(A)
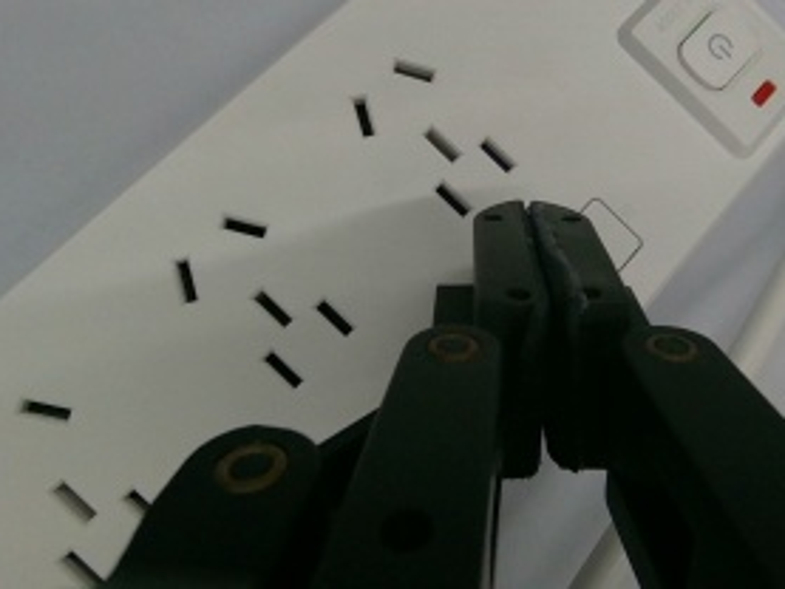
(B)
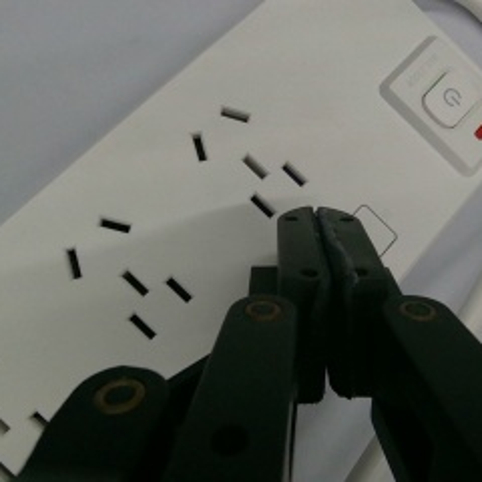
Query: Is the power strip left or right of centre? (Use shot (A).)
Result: right
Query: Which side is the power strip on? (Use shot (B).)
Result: right
